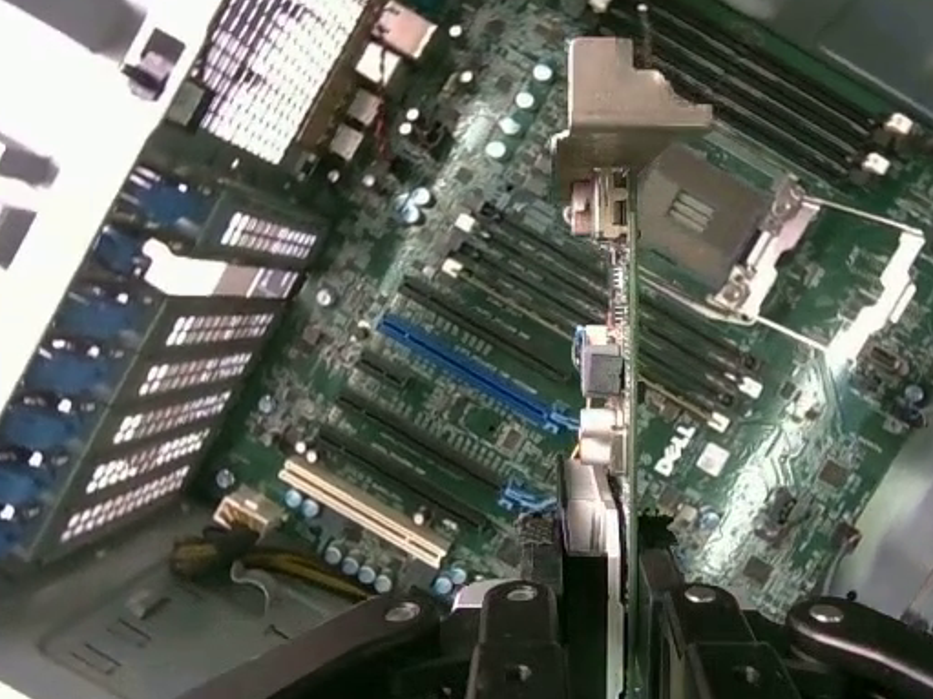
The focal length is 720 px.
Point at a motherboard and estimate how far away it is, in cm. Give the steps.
Pixel: (818, 267)
Edge pixels: (306, 173), (890, 462)
Apparent span = sqrt((890 - 306)^2 + (462 - 173)^2) = 652 px
True span ≈ 30.4 cm
Distance = focal length * true span / apparent span = 720 * 30.4 / 652 = 33.6 cm
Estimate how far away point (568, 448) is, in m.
0.341
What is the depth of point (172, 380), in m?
0.268
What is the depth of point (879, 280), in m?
0.336
